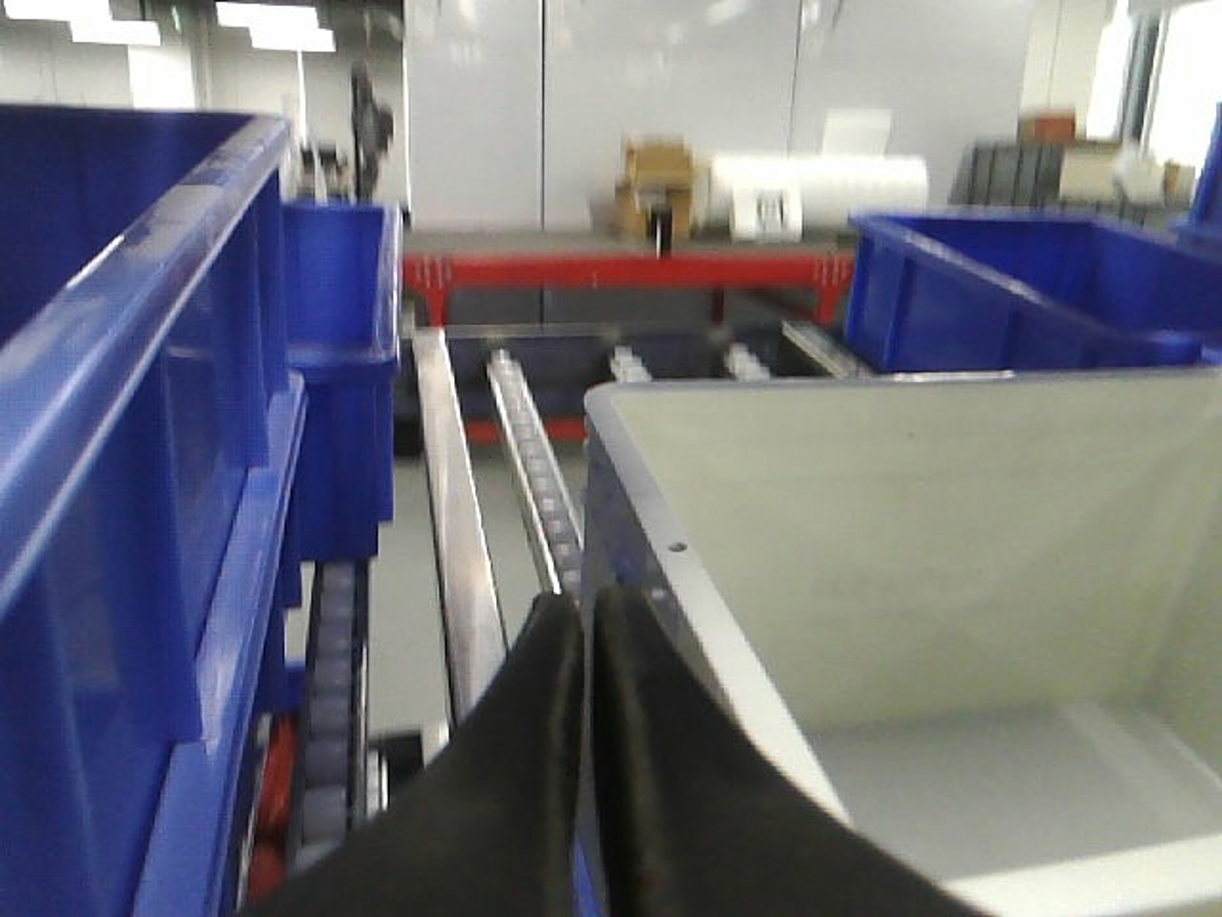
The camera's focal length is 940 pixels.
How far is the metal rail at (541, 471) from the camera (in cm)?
86.0
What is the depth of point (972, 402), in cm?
47.6
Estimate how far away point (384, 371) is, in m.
0.639
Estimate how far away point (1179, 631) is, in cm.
57.0
